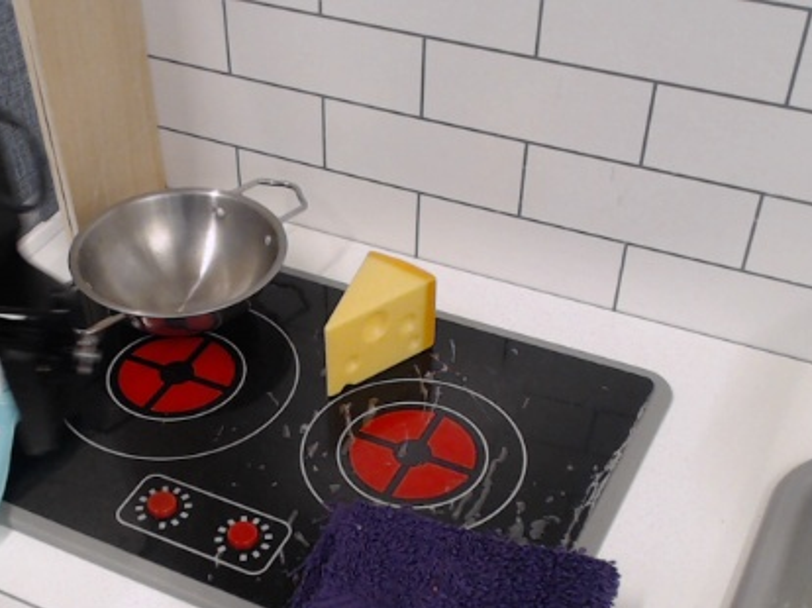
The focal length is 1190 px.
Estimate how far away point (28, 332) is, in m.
0.390
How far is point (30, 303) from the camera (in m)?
0.381
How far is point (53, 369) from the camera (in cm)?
40.1
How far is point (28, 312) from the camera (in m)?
0.380
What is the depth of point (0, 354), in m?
0.392
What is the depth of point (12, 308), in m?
0.381
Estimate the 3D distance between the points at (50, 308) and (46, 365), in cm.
2.4
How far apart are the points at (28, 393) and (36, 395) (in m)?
0.003
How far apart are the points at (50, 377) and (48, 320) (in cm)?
2.0
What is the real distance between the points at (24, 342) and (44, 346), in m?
0.006
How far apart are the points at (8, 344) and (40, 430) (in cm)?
3.4
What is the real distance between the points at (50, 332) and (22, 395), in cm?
2.4
